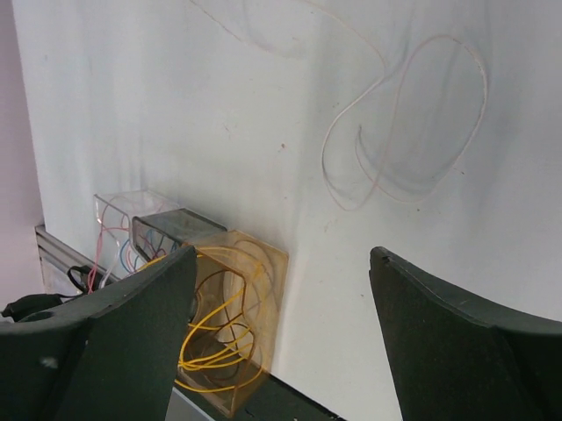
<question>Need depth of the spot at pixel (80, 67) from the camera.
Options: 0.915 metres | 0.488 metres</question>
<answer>0.488 metres</answer>
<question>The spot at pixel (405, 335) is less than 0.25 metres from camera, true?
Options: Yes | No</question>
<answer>Yes</answer>
